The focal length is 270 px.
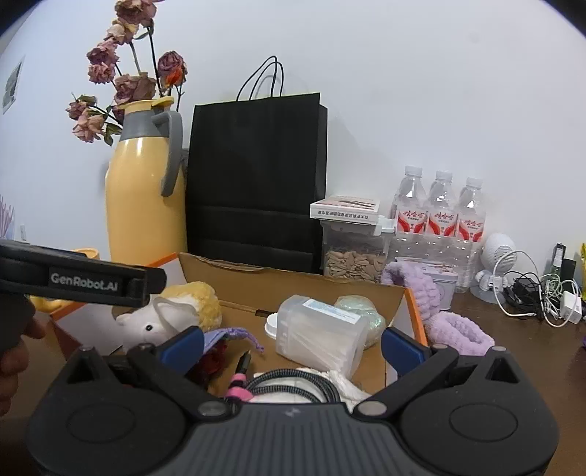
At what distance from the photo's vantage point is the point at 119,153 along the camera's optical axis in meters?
0.334

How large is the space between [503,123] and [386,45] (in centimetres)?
28.9

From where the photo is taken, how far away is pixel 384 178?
0.493 metres

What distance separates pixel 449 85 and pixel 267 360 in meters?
0.585

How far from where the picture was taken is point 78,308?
0.217 m

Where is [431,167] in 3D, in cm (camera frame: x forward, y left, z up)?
(45.9, -27.0, 18.8)

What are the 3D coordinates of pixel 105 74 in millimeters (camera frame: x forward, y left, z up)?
(373, 407, 410)

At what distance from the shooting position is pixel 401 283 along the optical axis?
0.357 meters

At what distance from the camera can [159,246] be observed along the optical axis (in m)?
0.378

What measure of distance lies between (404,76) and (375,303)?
0.446 m

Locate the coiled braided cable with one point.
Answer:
(289, 385)

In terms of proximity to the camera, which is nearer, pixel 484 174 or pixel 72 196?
pixel 484 174

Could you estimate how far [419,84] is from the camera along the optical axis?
410 mm

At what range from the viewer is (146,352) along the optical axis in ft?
0.261

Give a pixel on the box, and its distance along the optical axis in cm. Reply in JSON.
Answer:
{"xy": [293, 282], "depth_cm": 34.5}

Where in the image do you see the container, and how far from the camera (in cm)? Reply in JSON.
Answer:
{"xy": [319, 333], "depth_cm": 25.2}

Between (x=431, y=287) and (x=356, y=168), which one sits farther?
(x=356, y=168)

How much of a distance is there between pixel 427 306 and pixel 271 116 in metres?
0.377

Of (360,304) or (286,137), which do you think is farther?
(286,137)

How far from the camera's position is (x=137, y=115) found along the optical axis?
32.2cm
